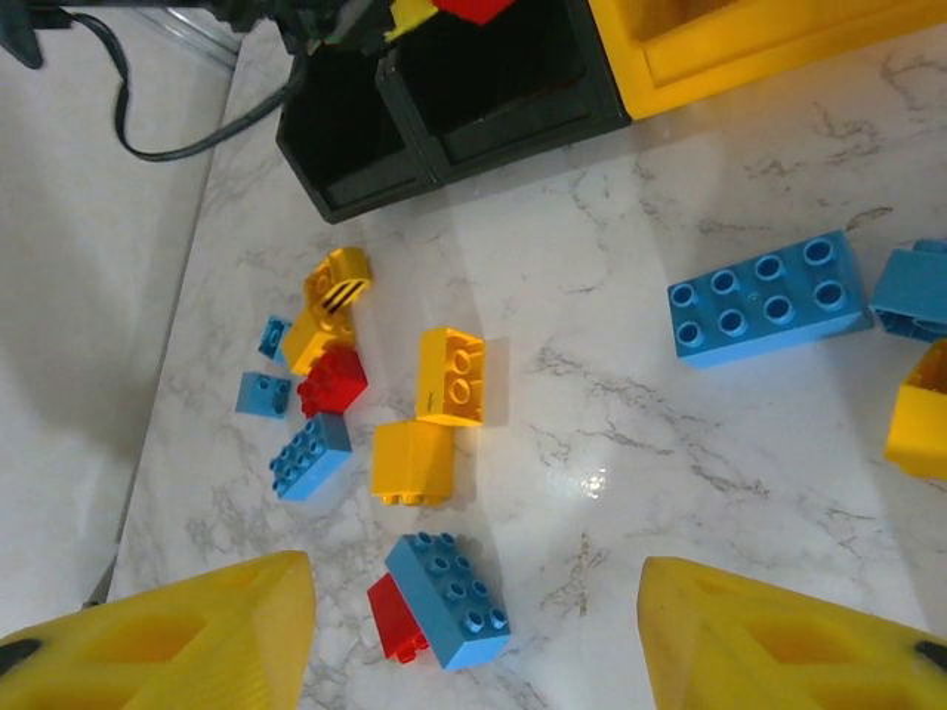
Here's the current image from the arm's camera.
If the small red brick at (392, 619) tows the long blue brick at (767, 296) behind it, which way is the pair heading in the image, right or left?
Left
From the camera's view, is it untrue that the long blue brick at (767, 296) is not to the right of the small red brick at (392, 619)?
Yes
